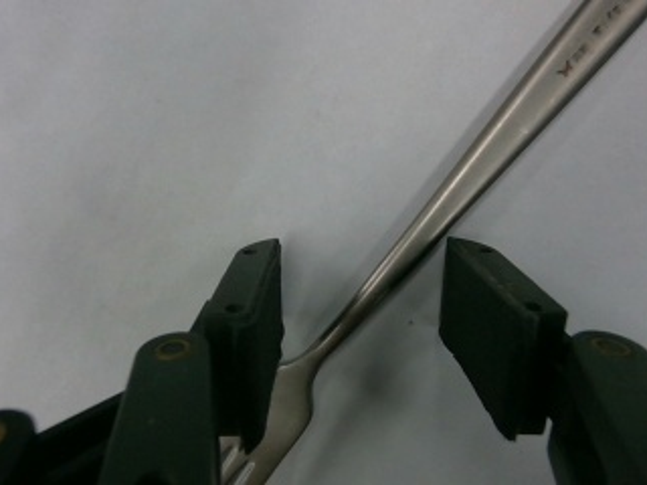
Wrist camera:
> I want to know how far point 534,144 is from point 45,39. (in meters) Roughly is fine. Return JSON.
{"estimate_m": 0.12}
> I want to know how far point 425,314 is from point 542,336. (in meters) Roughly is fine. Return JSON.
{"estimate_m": 0.05}
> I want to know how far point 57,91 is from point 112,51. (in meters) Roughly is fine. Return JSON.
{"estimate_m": 0.02}
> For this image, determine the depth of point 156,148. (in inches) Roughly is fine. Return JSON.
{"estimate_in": 4}
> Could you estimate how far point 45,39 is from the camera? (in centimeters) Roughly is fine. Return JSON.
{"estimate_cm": 11}
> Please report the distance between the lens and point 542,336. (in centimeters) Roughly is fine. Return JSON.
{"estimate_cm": 6}
